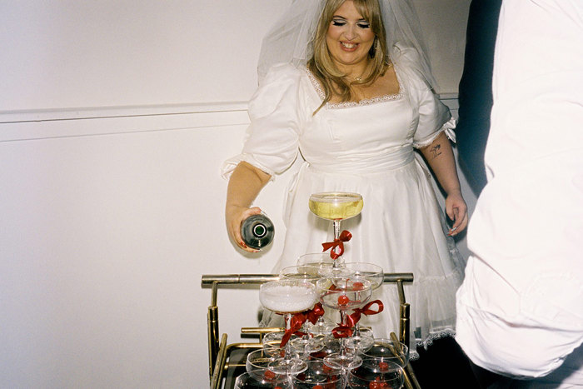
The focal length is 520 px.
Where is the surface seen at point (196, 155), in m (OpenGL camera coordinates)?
(-0.32, 0.13, -1.78)

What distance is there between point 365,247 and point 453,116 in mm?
677

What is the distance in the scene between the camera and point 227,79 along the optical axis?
1.78m

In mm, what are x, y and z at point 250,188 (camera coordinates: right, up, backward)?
(-131, 19, -1664)

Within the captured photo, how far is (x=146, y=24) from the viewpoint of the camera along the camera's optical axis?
1682 millimetres

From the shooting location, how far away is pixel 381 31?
1.65 metres

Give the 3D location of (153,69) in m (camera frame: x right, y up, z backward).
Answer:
(-0.45, 0.41, -1.71)

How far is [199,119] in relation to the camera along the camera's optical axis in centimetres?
175

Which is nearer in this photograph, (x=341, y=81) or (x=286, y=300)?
(x=286, y=300)

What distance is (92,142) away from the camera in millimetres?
1697

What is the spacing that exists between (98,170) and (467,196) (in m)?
1.36

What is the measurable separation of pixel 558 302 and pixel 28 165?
1596mm

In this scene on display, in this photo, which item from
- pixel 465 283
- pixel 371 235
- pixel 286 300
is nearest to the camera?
pixel 465 283

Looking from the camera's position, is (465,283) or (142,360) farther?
(142,360)

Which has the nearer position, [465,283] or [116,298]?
[465,283]

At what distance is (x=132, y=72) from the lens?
169cm

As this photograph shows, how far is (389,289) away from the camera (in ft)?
5.35

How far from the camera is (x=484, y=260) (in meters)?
0.54

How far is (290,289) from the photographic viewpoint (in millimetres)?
1104

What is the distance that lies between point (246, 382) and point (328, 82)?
3.20 ft

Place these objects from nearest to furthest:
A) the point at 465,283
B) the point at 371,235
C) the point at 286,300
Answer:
the point at 465,283 < the point at 286,300 < the point at 371,235

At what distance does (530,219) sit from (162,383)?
1.67 metres

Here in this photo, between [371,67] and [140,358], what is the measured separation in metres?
1.28
